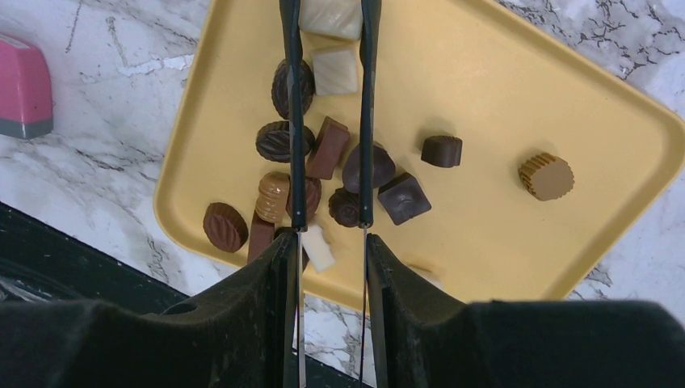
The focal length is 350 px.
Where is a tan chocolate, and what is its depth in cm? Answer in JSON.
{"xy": [275, 183], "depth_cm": 22.0}
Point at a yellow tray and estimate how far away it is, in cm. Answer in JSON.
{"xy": [481, 81], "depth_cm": 21.2}
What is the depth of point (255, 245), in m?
0.233
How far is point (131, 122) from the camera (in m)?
0.220
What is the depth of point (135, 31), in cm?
19.8
